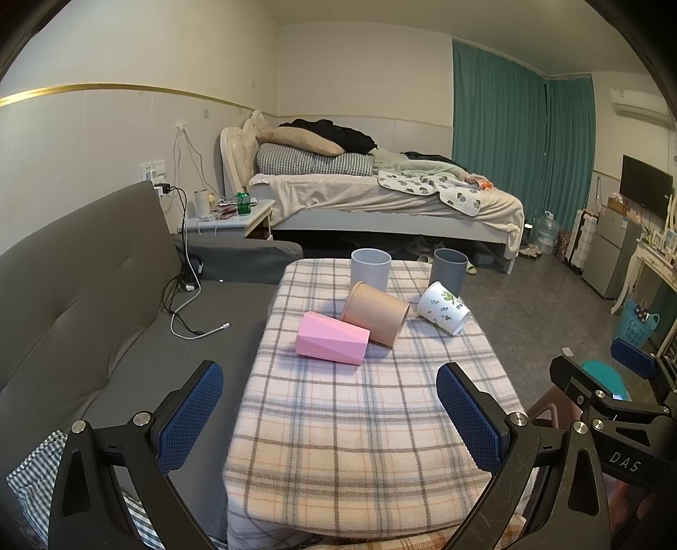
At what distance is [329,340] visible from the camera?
0.349m

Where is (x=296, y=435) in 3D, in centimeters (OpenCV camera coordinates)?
(-3.7, 17.1, 27.1)

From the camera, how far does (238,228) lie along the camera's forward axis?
1.119 m

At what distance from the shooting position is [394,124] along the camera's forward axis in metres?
2.491

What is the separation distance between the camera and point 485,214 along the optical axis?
1.479 m

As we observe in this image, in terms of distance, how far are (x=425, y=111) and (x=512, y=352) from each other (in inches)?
108.12

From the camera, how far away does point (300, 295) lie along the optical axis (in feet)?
1.745

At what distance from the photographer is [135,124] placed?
66.3cm

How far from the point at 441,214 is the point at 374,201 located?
450 mm

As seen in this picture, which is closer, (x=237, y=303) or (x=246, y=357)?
(x=246, y=357)

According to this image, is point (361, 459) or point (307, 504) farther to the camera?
point (361, 459)

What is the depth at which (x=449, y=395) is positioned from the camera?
94 millimetres

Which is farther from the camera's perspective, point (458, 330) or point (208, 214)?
point (208, 214)

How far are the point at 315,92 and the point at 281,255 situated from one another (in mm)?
2567

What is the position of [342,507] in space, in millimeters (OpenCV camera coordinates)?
(13, 218, 194)

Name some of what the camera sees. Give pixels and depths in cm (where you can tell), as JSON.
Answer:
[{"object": "grey sofa", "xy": [84, 303]}, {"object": "tan cup", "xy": [376, 313], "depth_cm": 37.4}, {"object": "bed", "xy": [380, 199], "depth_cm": 153.6}, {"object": "pink faceted cup", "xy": [333, 338], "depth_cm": 35.0}, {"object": "light grey cup", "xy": [371, 268], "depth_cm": 43.4}, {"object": "white leaf-print cup", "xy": [443, 307], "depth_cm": 40.9}]

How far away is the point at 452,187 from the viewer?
1.508m

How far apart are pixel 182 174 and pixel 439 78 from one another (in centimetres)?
299.0
